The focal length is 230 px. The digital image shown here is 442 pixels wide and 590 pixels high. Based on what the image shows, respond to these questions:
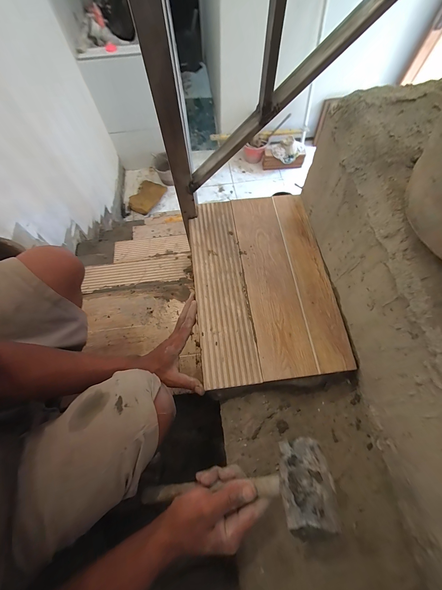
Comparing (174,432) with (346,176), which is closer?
(346,176)

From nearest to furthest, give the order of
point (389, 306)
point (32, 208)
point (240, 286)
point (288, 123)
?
point (389, 306), point (240, 286), point (32, 208), point (288, 123)

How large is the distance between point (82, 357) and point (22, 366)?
0.080m

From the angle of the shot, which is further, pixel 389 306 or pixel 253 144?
pixel 253 144

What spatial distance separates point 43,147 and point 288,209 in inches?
62.05

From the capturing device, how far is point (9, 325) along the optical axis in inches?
15.58

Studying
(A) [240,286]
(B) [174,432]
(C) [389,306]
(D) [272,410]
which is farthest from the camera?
(B) [174,432]

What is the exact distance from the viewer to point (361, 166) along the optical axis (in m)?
0.335

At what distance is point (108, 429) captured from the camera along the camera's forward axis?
0.983 ft

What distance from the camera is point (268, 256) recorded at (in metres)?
0.480

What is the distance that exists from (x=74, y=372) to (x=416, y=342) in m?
0.498

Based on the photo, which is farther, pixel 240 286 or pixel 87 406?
pixel 240 286

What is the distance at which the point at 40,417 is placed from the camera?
453 millimetres

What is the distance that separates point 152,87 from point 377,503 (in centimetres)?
67.4

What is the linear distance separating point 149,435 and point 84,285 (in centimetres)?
59.0

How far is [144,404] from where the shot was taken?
31.6cm

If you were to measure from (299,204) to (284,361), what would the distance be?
357 millimetres

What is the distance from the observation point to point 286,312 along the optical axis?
17.28 inches

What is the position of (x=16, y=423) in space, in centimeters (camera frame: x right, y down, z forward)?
(-37.5, 23.4, 42.6)

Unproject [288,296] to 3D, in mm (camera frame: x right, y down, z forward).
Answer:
(131, 3, 449)

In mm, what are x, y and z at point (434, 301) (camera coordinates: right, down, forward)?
(231, 7, 252)

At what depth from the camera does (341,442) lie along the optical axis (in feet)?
1.278

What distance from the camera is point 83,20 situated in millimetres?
1731
